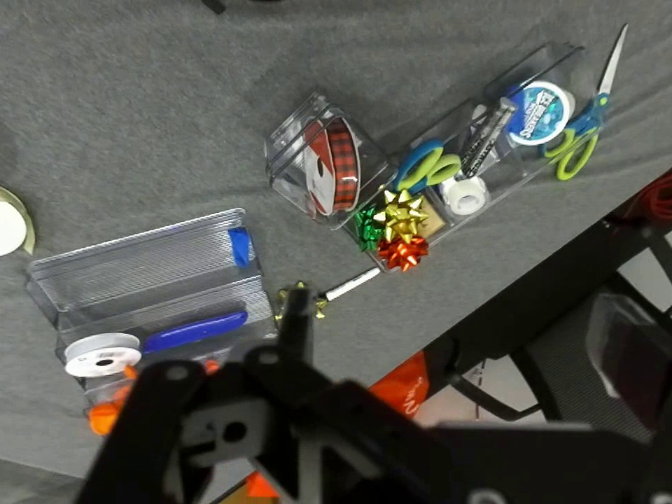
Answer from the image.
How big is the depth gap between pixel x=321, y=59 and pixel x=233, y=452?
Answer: 16.7 inches.
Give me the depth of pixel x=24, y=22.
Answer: About 18.0 inches from the camera.
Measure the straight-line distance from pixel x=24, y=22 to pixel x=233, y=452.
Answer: 19.1 inches or so.
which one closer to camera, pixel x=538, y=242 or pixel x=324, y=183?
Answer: Pretty sure it's pixel x=324, y=183.
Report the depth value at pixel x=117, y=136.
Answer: About 21.2 inches from the camera.
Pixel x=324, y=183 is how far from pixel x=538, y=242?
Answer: Straight line: 18.3 inches.
